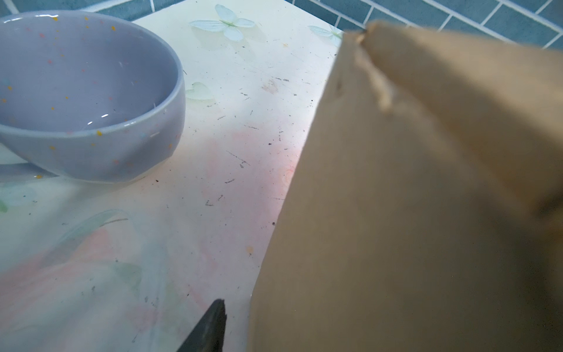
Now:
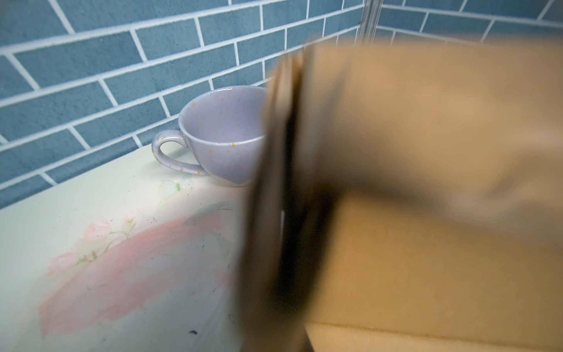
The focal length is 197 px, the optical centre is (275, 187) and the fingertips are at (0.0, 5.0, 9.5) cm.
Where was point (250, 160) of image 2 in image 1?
[141, 149]
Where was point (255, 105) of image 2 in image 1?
[120, 49]
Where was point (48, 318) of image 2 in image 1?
out of view
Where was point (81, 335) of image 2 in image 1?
out of view
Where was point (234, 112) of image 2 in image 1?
[79, 60]
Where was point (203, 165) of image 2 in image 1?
[39, 164]
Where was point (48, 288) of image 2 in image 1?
out of view
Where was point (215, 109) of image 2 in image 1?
[35, 55]
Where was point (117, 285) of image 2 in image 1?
out of view
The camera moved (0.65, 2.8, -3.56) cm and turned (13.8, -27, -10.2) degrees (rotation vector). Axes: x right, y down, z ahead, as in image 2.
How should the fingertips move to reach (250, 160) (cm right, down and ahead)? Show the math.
Match in image 1: (141, 149)
Lens distortion: small
Corrected for the turn = (141, 149) rotated by (-13.8, 27, 10.2) degrees = (255, 188)
Parallax in y = 188 − 160 = 28 px
Pixels from centre = 188 − 187 = 1 px
Depth = (focal length × move down − pixels from centre × move ahead) ÷ parallax = (197 × 2.8 − 1 × (-3.56)) ÷ 28 = (551.6 − (-3.56)) ÷ 28 = 555.16 ÷ 28 = 19.8 cm
Right of the camera = (x − centre x) × depth ÷ focal length = (250 − 275) × 19.8 ÷ 197 = -2.5 cm
Down from the camera = (y − centre y) × depth ÷ focal length = (160 − 187) × 19.8 ÷ 197 = -2.7 cm
From the fingertips = (right, down, depth) − fingertips = (-2.5, -2.7, 19.8) − (0.0, 5.0, 9.5) = (-2.5, -7.7, 10.3) cm
Between the fingers? no
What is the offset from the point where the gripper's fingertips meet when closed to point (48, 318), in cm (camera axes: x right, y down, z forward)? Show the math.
Match in image 1: out of view, so can't triangulate
Estimated depth ≈ 16.1 cm
Right of the camera ≈ -18.6 cm
Down from the camera ≈ 10.0 cm
From the fingertips = (right, down, depth) − fingertips = (-18.6, 10.0, 16.1) − (0.0, 5.0, 9.5) = (-18.6, 5.0, 6.6) cm
Between the fingers? no
